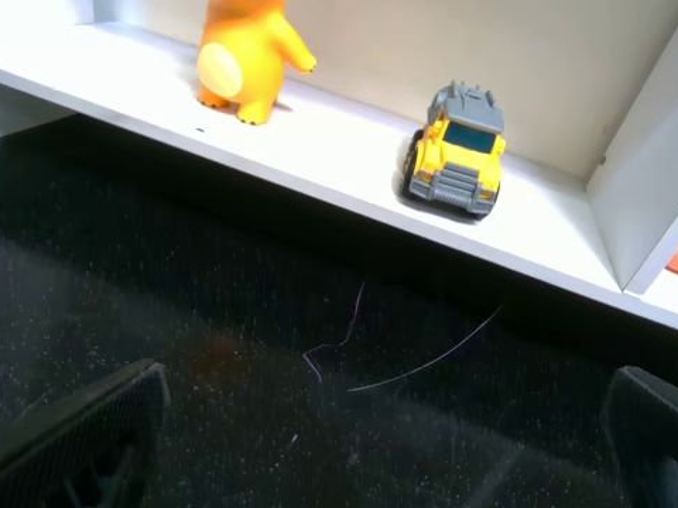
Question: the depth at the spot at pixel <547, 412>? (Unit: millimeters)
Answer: 314 millimeters

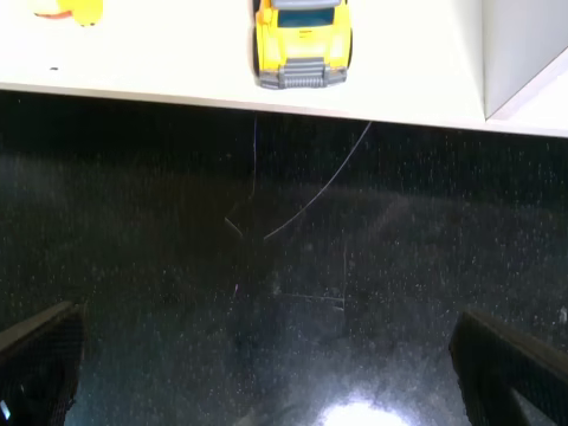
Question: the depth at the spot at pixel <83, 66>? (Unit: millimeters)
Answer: 265 millimeters

